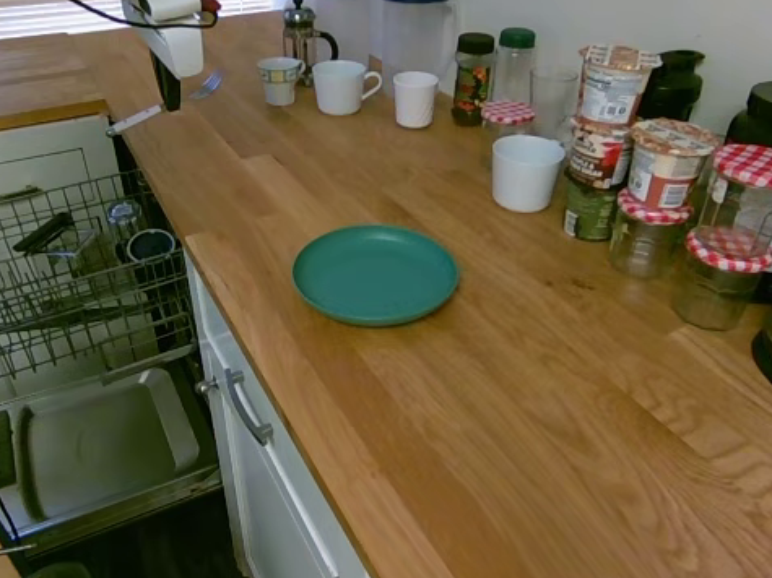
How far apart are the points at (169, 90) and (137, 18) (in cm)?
10.3
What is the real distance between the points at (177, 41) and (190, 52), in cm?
2.2
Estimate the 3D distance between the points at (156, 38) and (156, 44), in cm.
1.2
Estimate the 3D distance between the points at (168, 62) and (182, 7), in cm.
8.2
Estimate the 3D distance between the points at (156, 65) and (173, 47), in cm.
13.1
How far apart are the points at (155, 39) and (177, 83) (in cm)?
8.4
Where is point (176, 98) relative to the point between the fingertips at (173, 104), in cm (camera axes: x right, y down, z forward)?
1.0, -0.6, -1.7
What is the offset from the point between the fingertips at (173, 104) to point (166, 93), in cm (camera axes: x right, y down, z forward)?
0.0, -0.9, -3.4
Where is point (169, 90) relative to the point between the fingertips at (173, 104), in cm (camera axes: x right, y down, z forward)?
0.6, -1.3, -3.5
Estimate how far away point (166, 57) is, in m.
0.818
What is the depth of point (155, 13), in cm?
75.3
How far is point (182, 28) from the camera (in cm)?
77.8
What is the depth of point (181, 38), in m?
0.780
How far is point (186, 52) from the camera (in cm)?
79.3
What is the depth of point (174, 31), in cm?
77.4
